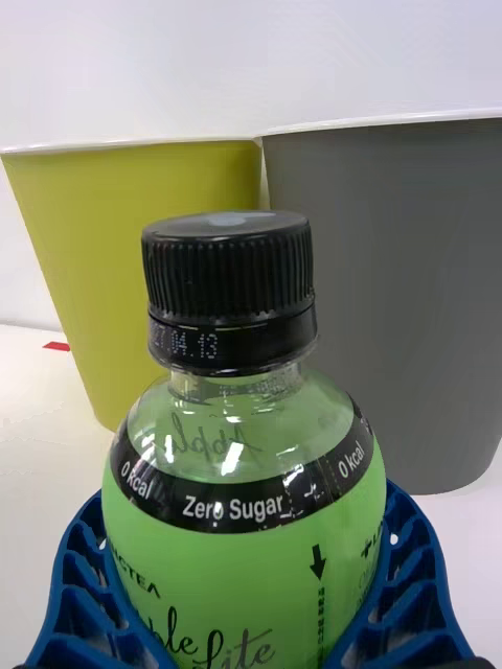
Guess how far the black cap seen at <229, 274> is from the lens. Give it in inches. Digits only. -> 3
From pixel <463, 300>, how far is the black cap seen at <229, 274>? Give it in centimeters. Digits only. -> 18
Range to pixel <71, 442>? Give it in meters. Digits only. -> 0.35
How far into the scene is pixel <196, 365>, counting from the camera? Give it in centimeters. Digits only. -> 8
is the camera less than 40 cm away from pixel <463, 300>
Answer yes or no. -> Yes
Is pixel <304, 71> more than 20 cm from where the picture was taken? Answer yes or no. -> Yes
